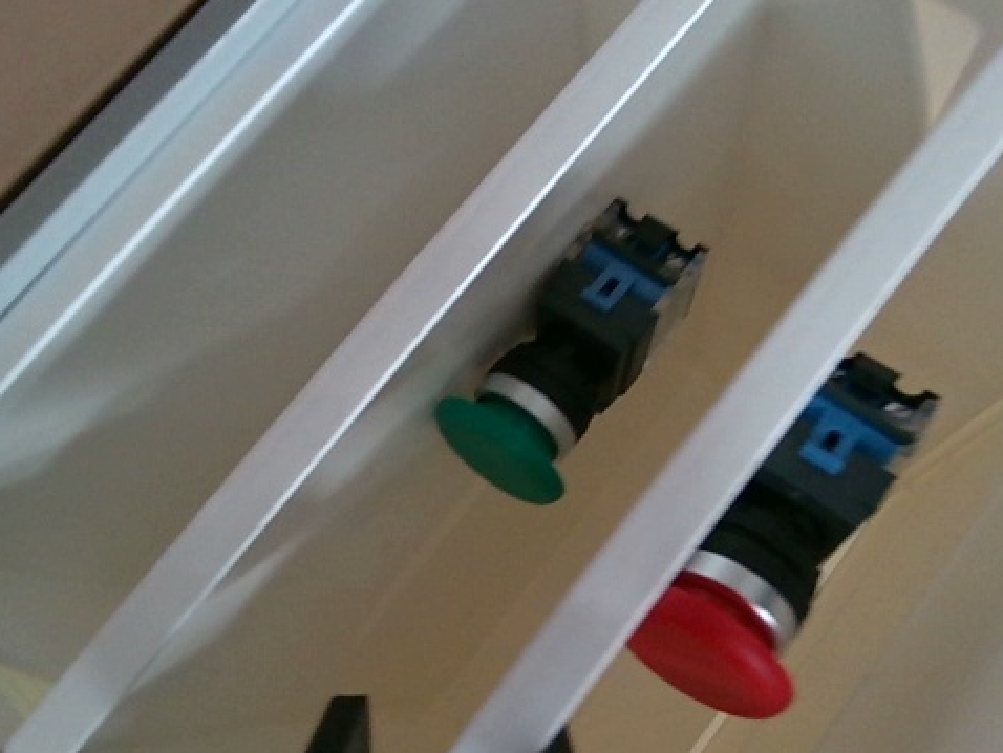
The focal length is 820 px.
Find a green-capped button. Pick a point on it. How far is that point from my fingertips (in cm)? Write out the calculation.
Where the fingertips would meet: at (446, 742), depth ~ 16.4 cm
Green-capped button: at (502, 447), depth ~ 19.5 cm
Forward = object depth - fingertip depth = 19.5 - 16.4 = 3.1 cm
Right of the fingertips ~ 1.2 cm
Down from the fingertips ~ -5.9 cm
Total distance = sqrt(forward**2 + right**2 + down**2) = sqrt(3.1**2 + 1.2**2 + (-5.9)**2) = 6.8 cm
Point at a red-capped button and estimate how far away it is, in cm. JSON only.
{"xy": [712, 647], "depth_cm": 16.4}
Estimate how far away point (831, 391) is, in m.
0.170
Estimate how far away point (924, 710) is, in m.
0.167
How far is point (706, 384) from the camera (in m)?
0.341
